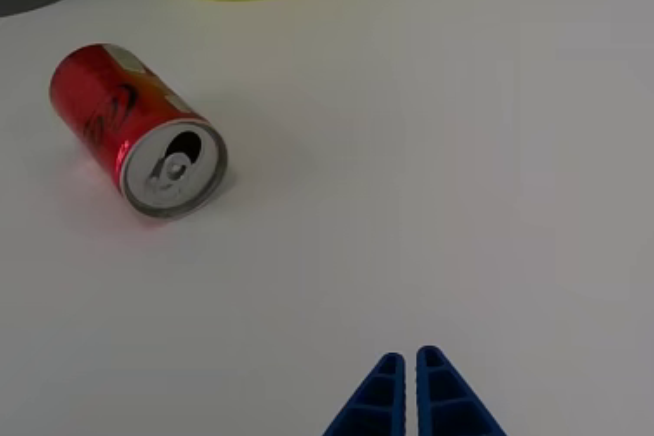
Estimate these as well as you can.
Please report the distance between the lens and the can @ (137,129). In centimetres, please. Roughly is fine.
30 centimetres
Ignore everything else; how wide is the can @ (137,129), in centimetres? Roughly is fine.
5 centimetres
